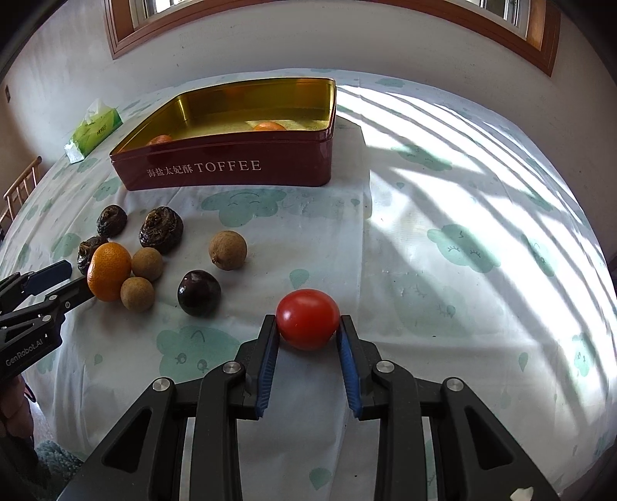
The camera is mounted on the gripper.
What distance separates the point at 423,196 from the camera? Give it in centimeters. The depth is 18cm.
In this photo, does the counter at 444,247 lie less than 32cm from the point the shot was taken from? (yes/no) Yes.
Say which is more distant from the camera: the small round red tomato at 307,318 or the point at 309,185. The point at 309,185 is the farther one.
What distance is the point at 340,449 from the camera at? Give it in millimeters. Around 91mm.
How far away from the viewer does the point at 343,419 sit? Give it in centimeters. Its depth is about 10cm.
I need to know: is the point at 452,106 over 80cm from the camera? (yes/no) No.
